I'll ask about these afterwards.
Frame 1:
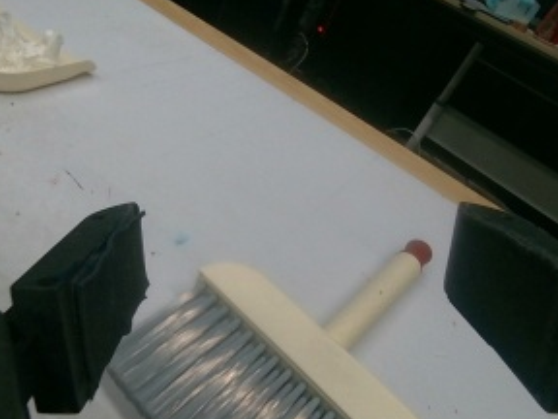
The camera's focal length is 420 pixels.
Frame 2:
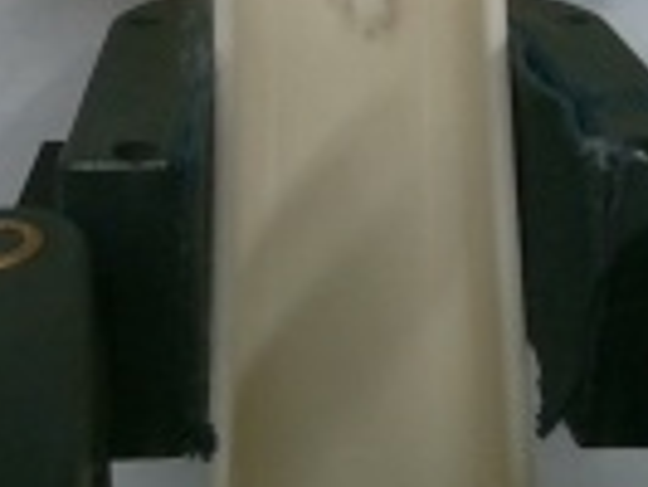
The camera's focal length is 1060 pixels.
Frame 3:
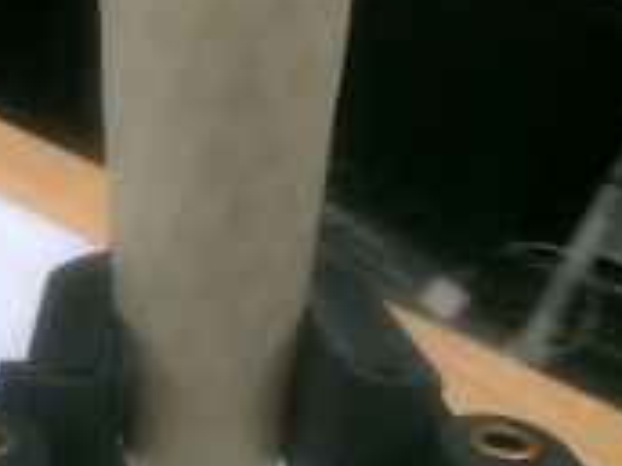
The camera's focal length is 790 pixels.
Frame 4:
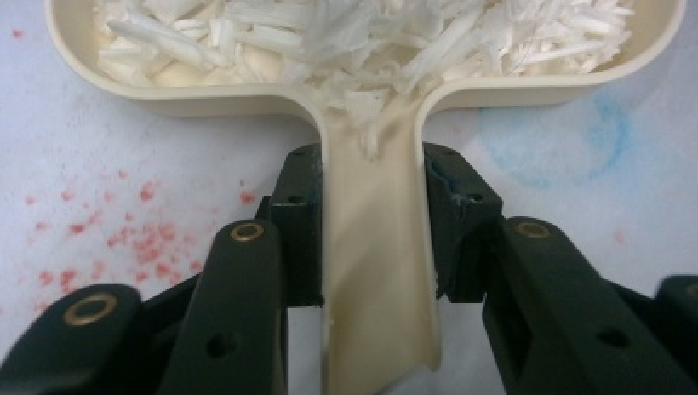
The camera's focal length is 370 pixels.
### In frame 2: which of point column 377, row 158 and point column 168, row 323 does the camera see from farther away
Point column 377, row 158

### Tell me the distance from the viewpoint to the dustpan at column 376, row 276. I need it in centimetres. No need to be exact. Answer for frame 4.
10 cm

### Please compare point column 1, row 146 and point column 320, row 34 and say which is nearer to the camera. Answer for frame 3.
Point column 320, row 34

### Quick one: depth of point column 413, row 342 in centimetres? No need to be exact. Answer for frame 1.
29 cm

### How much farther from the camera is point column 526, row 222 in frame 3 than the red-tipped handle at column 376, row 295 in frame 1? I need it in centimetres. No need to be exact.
142 cm

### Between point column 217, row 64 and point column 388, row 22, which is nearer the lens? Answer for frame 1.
Point column 217, row 64

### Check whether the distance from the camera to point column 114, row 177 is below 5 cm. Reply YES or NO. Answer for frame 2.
NO

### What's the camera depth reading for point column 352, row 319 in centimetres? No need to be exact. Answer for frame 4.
9 cm

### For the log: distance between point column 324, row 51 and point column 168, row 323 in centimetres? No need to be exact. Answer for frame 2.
3 cm

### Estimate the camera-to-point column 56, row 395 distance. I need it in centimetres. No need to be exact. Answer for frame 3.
7 cm

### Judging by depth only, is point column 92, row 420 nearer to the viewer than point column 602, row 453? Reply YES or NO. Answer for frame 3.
YES

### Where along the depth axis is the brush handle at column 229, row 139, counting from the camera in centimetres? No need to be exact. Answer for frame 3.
7 cm

